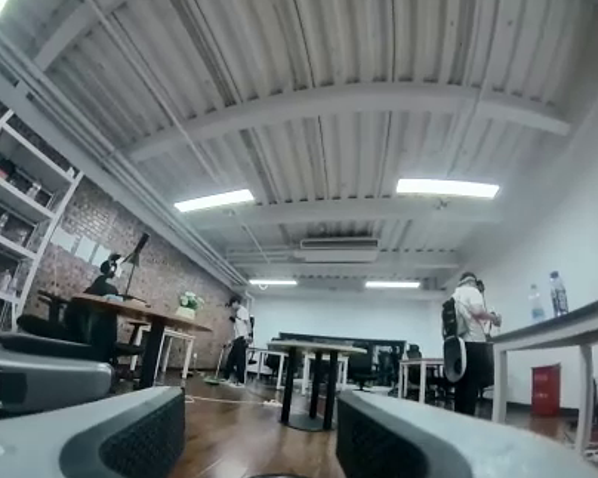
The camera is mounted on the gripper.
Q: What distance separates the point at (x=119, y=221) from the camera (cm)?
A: About 265.3 cm
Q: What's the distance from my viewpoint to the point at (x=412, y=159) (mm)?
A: About 2765 mm
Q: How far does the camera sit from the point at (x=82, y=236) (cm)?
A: About 206.2 cm
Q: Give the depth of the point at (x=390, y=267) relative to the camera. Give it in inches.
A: About 185.7 in
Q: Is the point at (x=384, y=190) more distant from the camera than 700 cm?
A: No
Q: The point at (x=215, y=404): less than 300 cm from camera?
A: Yes
